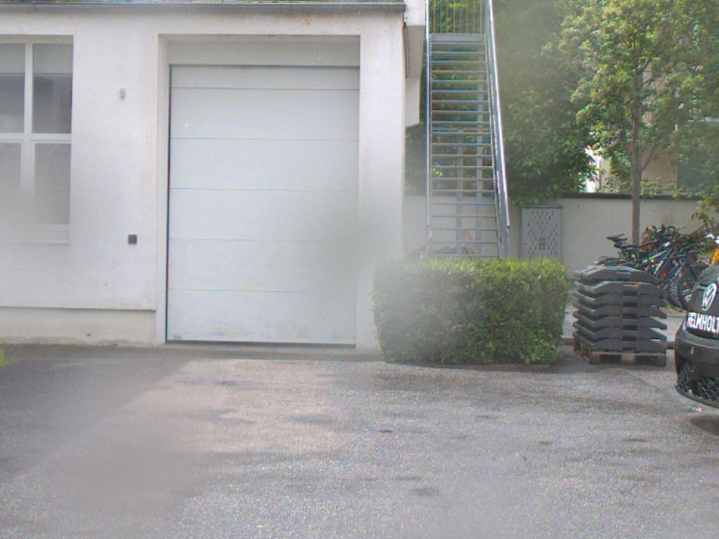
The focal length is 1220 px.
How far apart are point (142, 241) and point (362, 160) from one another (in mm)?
2823

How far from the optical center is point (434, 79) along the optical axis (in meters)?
21.6

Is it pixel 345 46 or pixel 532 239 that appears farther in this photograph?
pixel 532 239

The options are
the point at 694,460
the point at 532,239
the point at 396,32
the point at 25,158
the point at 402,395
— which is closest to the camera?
the point at 694,460

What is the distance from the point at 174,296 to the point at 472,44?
366 inches

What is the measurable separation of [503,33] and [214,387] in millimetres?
16776

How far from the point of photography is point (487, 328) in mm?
12638

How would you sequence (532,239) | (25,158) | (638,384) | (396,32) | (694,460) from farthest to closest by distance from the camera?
1. (532,239)
2. (25,158)
3. (396,32)
4. (638,384)
5. (694,460)

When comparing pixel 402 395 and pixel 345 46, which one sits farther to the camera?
pixel 345 46

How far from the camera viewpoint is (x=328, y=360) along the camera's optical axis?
1290cm

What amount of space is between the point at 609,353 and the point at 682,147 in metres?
10.9

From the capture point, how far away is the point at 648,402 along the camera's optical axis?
424 inches

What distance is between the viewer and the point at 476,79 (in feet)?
83.4

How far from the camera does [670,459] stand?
7.86m

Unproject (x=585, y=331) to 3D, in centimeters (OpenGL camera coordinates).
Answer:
(253, -66, -1378)

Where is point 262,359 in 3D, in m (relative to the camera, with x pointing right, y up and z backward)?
(-1.01, -0.88, -12.66)

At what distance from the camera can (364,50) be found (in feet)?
48.1

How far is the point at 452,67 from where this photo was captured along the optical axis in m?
25.3

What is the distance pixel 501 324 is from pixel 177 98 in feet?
17.6

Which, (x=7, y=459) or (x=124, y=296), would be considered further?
(x=124, y=296)

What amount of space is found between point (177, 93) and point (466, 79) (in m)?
7.53

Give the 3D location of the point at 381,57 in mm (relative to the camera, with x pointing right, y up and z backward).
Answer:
(258, 2426, -14579)

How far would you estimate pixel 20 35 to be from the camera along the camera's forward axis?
14888 mm
